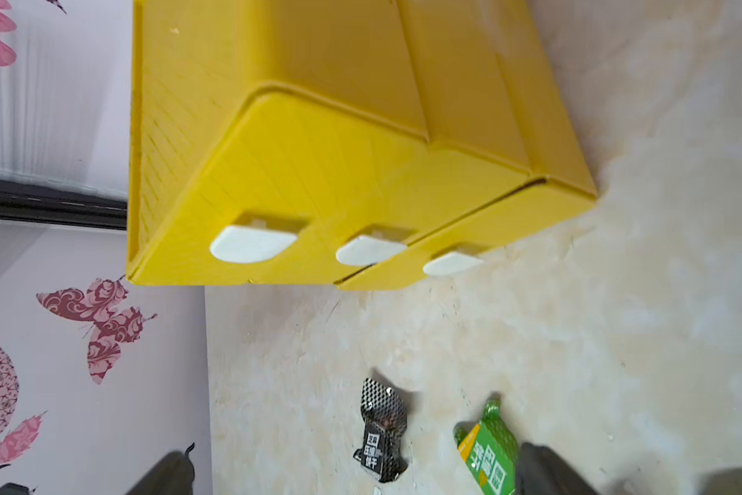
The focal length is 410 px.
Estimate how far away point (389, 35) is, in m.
0.165
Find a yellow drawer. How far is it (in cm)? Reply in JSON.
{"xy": [544, 202], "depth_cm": 23.3}
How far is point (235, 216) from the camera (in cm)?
18.5
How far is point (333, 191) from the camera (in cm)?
18.1
